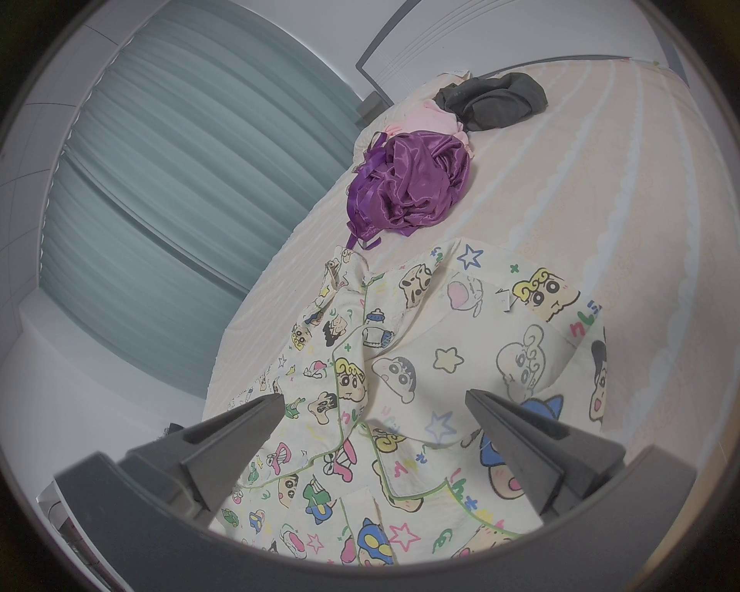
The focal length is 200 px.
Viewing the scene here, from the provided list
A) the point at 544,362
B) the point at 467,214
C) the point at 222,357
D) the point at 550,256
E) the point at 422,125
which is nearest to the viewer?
the point at 544,362

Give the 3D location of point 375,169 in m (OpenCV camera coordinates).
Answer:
(0.012, -0.219, 0.308)

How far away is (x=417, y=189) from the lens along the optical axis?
0.766 feet

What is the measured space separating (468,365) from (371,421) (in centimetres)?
10.1

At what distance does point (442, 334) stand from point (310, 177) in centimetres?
148.8

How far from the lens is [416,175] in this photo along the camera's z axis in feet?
0.792

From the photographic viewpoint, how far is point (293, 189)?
126.1 centimetres

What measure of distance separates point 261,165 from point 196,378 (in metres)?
2.141

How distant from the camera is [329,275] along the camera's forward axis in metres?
0.350

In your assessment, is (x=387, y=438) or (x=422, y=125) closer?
(x=387, y=438)

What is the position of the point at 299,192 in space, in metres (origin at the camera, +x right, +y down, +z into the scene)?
(-0.499, -0.742, 1.287)

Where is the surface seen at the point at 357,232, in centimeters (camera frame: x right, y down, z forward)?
(-2.1, -11.9, 36.1)

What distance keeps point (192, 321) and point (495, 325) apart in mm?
2063

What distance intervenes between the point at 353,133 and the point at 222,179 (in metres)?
1.034

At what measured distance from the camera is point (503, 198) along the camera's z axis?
0.188m

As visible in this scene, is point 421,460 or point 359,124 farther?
point 359,124

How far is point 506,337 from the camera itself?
127 mm

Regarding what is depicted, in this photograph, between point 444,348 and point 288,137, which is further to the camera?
point 288,137

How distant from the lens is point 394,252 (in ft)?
0.921

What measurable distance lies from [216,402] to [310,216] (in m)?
0.950

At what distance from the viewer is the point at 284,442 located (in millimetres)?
224

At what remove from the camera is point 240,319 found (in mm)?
951

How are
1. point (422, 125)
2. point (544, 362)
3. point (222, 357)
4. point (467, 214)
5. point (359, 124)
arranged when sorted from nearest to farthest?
point (544, 362) < point (467, 214) < point (422, 125) < point (222, 357) < point (359, 124)
